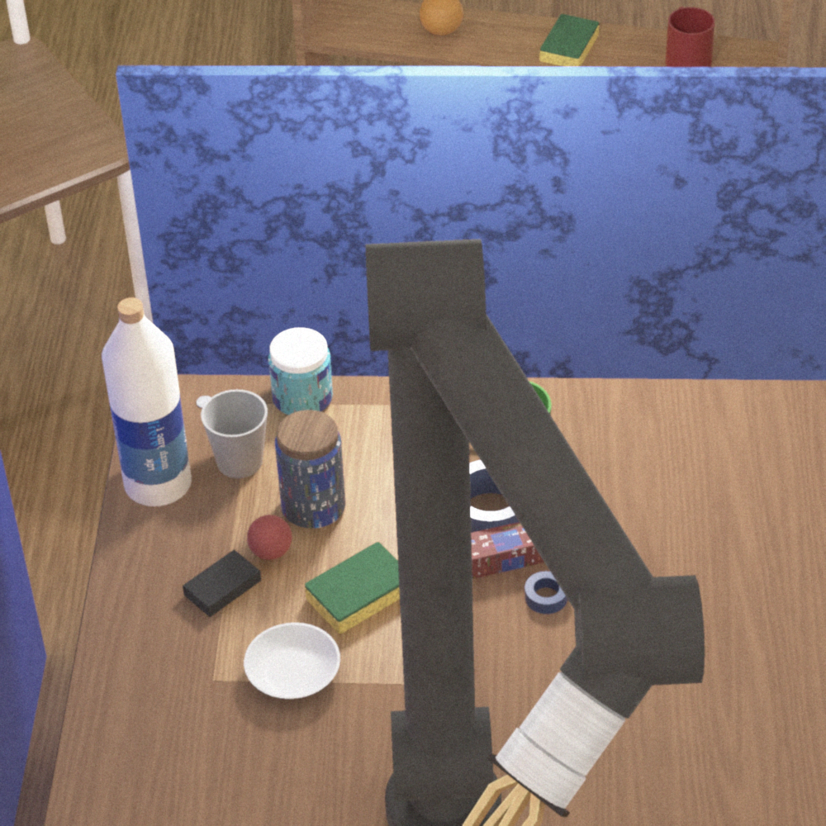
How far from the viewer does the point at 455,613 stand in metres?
2.366

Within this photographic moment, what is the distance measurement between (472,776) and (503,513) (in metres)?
0.467

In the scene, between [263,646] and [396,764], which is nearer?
[396,764]

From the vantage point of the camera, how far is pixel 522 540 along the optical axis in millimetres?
2854

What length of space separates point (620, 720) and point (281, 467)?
0.880 m

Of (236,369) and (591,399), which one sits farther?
(236,369)

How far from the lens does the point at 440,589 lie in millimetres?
2339

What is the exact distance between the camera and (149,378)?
2.803 meters

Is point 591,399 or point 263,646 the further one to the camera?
point 591,399

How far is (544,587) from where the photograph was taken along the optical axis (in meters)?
2.848

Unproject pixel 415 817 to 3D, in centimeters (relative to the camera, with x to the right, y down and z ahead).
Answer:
(0.3, 45.4, 257.2)

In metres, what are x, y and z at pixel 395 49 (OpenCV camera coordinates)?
(-0.032, -0.663, 4.178)

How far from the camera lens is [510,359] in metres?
2.128

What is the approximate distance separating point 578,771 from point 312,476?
85.4 centimetres

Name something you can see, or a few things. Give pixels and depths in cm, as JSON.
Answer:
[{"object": "jar", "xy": [300, 371], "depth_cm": 300.5}]

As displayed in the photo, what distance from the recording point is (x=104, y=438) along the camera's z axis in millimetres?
3941

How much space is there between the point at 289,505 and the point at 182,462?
0.503ft

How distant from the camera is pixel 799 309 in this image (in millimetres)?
3347
